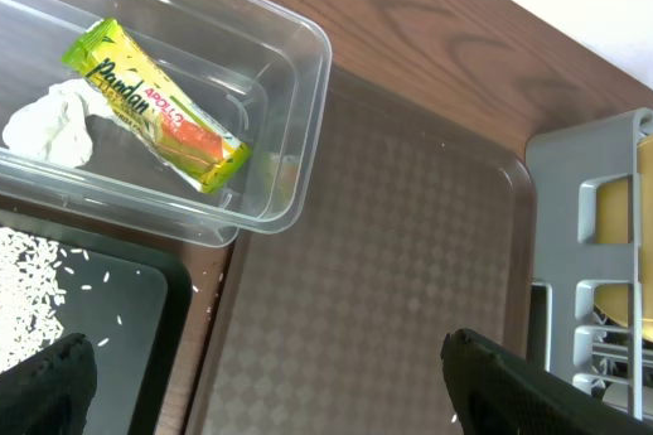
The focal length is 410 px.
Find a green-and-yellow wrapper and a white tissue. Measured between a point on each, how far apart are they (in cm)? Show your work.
Green-and-yellow wrapper: at (156, 107), depth ≈ 28.8 cm
White tissue: at (51, 122), depth ≈ 24.8 cm
Offset across the image ≈ 5.7 cm
Depth offset = 28.8 - 24.8 = 4.0 cm
Distance = sqrt(offset across the image^2 + depth offset^2) = sqrt(5.7^2 + 4.0^2) = 7.0 cm
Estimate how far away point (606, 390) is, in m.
0.329
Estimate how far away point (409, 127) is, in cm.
39.5
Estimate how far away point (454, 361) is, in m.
0.093
